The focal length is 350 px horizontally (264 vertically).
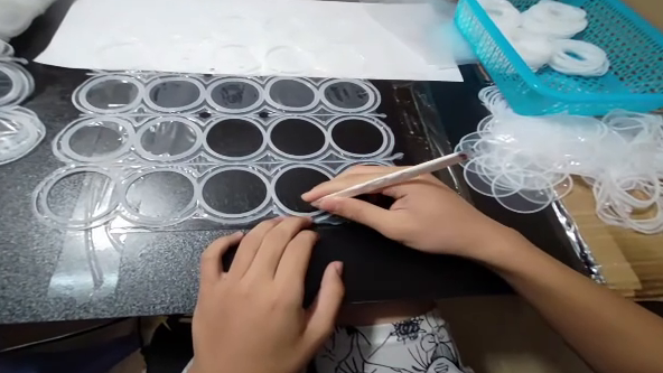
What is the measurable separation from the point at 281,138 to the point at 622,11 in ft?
1.531

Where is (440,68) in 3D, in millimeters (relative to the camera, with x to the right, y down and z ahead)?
(134, -195, 427)

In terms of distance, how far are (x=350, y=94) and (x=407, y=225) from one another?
0.700 ft

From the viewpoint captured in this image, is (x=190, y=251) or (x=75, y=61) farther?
(x=75, y=61)

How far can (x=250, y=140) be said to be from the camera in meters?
0.333

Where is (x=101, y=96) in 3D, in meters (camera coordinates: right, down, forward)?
(-0.236, -0.122, 0.328)

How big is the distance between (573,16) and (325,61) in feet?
1.148

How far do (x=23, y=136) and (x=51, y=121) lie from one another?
3.0cm

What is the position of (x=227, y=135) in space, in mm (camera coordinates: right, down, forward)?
(-103, -66, 330)

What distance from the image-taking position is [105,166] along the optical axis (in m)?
0.295

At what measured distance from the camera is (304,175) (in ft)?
1.082

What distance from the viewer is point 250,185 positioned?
31.2 centimetres

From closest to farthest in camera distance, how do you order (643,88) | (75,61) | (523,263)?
(523,263)
(75,61)
(643,88)

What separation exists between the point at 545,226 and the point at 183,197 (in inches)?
13.13

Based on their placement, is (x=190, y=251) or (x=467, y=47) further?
(x=467, y=47)

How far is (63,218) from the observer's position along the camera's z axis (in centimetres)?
27.3

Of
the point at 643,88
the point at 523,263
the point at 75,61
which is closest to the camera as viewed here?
the point at 523,263

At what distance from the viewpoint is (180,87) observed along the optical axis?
1.141ft

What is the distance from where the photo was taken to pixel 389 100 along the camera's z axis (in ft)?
1.273

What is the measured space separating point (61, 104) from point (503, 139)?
1.467 ft

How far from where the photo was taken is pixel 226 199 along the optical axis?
0.987 ft

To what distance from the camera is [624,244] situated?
34.7 cm
